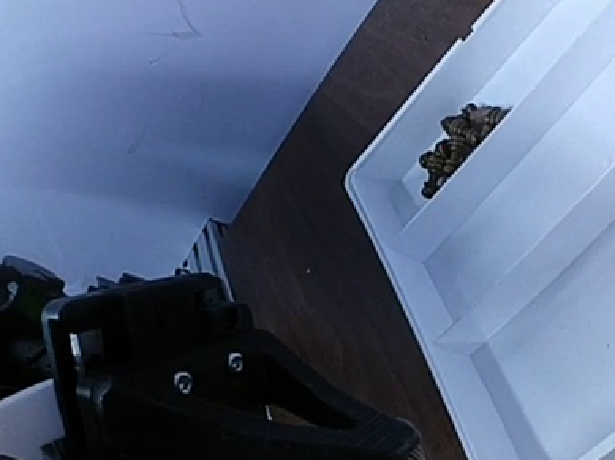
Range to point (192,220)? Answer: Its depth is about 71.9 centimeters.
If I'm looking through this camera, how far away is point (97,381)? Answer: Approximately 13.2 centimeters.
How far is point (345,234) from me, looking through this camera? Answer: That's 44.2 centimeters.
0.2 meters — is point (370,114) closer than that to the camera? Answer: no
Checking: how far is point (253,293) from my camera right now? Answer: I'd say 53.7 centimeters.
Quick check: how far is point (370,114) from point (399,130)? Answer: It's about 11.8 centimeters.
